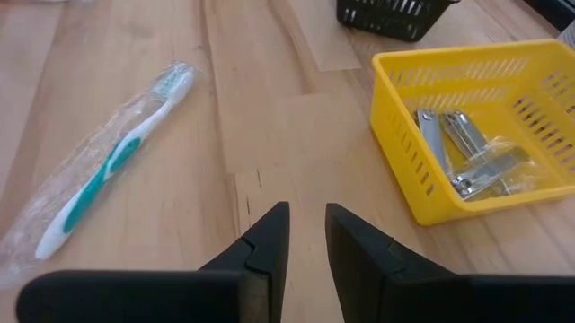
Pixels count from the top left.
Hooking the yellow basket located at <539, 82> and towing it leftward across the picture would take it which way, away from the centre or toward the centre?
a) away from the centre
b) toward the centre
b
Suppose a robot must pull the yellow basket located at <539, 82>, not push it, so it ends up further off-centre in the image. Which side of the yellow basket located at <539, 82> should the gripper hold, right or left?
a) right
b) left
a
